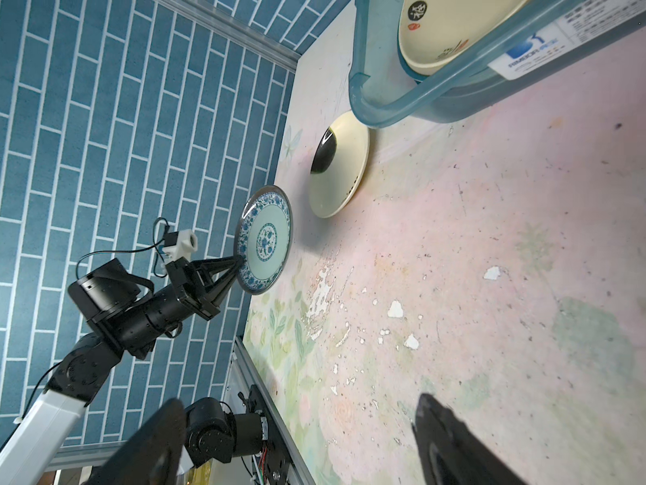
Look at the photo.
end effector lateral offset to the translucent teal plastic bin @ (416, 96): Right: 9.0 cm.
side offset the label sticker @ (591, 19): Right: 16.0 cm.
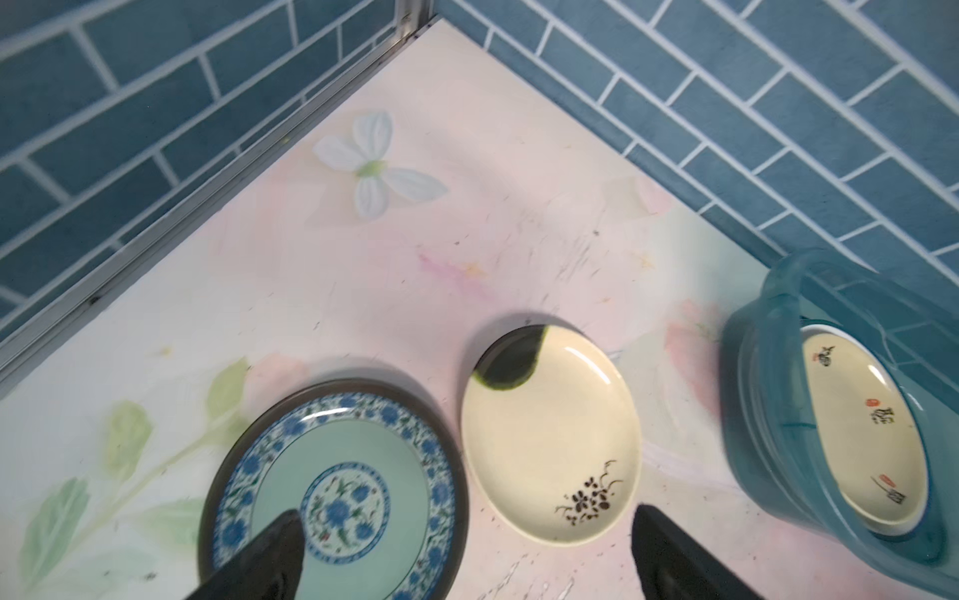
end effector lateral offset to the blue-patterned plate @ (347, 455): Left: 8.1 cm.
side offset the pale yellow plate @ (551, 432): Right: 6.7 cm.
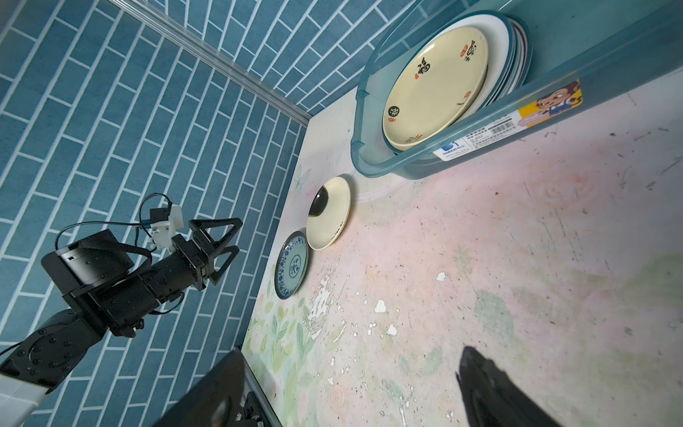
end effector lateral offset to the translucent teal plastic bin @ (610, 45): Right: 17.3 cm.
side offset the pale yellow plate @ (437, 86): Right: 12.3 cm.
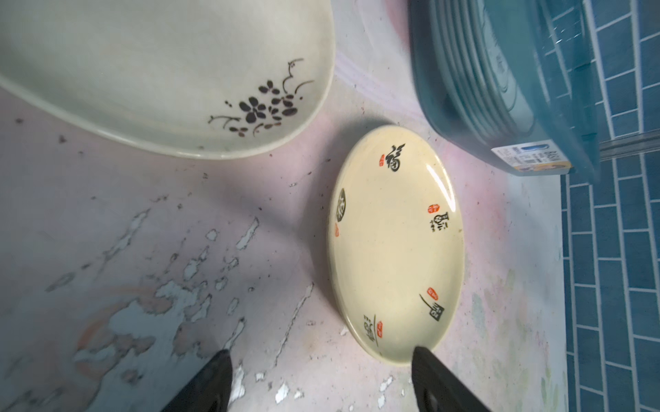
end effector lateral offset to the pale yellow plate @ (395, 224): Right: 5.7 cm.
